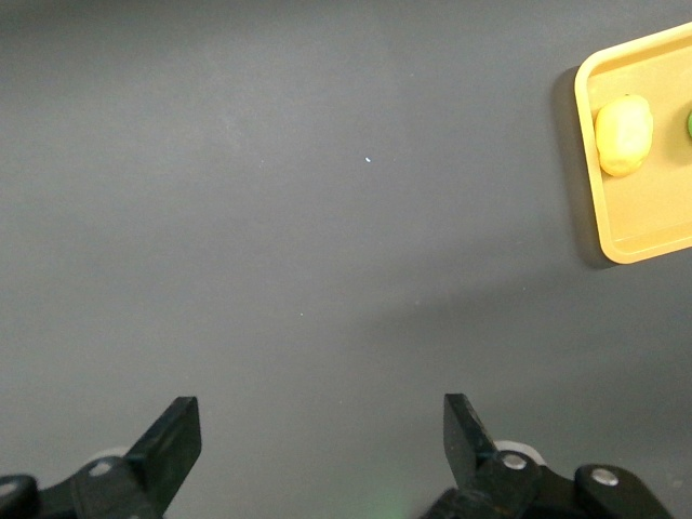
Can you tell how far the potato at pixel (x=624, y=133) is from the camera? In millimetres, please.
Around 481 mm.
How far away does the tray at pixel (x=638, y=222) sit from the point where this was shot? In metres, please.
Around 0.550 m.
